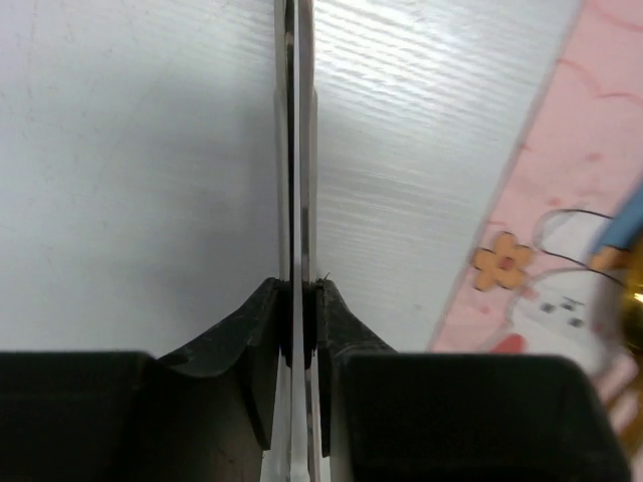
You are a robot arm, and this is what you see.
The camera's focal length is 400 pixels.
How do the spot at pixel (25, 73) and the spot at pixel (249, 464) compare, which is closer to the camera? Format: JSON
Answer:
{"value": "spot at pixel (249, 464)"}
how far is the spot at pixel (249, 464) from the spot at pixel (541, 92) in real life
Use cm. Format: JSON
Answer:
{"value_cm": 15}
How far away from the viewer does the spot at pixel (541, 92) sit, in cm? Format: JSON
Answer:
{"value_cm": 14}
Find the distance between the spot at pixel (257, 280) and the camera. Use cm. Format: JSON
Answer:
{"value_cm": 16}
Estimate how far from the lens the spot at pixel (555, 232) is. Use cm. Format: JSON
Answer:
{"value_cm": 16}
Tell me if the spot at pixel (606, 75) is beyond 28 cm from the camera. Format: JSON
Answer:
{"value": false}
